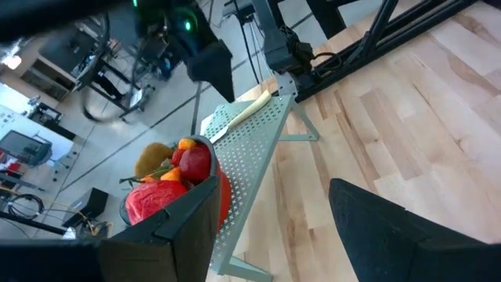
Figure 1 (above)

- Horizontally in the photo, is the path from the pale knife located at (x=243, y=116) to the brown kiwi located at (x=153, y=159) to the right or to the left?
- Left
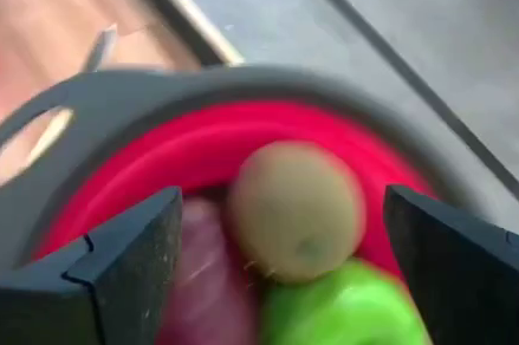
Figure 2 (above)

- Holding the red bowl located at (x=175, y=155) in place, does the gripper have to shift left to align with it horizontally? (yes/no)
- Yes
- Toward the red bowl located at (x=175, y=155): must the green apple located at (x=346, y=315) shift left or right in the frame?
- Left
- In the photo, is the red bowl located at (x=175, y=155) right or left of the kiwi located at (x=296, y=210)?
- Left
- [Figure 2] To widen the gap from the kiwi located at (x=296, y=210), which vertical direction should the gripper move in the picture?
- Up
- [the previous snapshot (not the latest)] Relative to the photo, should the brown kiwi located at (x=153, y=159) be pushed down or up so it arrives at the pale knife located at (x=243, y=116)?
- Up
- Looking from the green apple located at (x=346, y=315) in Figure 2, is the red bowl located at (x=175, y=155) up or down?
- Up
